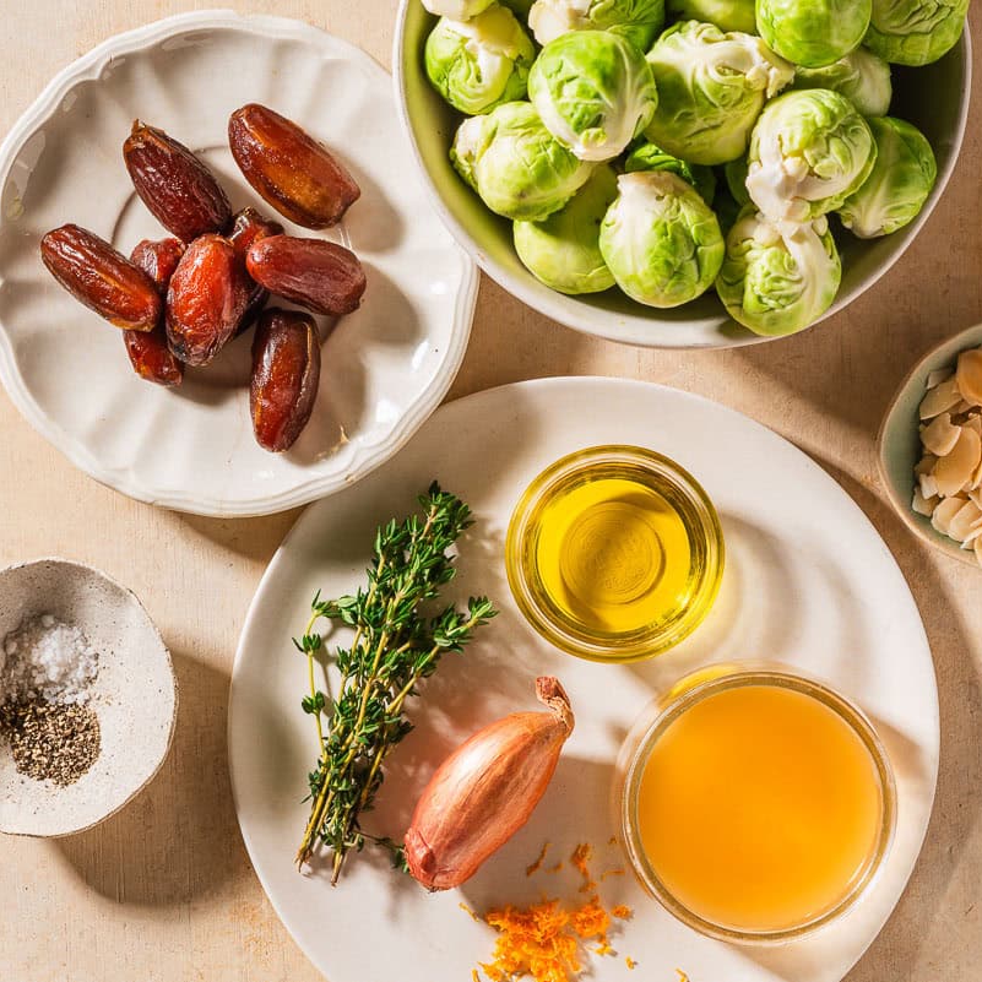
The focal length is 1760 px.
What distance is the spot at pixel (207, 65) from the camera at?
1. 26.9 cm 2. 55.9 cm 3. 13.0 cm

2

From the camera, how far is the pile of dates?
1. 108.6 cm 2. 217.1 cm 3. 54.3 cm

3

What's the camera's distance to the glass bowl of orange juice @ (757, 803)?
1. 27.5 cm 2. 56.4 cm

2

